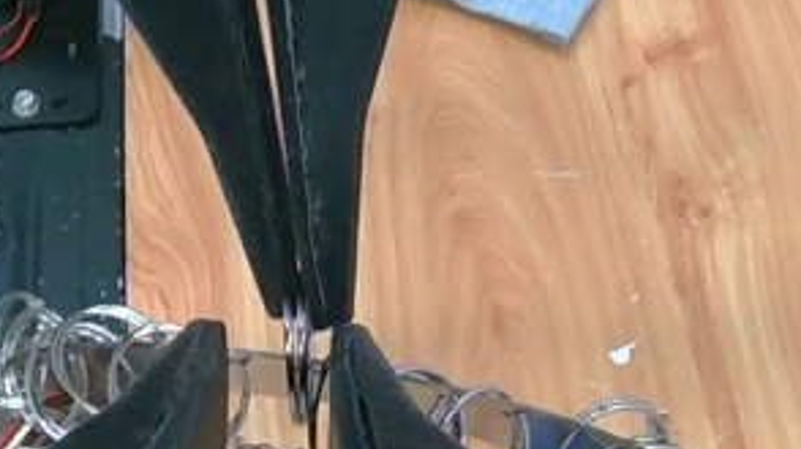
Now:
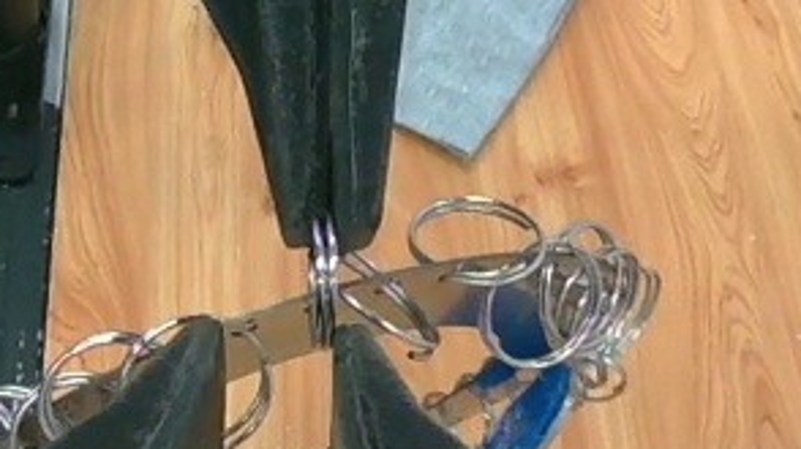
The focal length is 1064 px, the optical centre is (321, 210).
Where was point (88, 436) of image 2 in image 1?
on the gripper
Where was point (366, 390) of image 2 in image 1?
on the gripper
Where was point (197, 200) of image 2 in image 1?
hidden
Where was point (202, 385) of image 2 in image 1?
on the gripper
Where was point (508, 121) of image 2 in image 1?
out of view
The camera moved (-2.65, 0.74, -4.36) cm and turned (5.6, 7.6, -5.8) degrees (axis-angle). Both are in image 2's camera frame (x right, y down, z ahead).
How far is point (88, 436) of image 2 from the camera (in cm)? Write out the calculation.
Match in image 1: it moves with the camera, so can't triangulate
Estimated depth ~ 10.1 cm
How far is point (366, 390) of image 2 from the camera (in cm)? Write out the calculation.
Match in image 1: it moves with the camera, so can't triangulate
Estimated depth ~ 11.6 cm
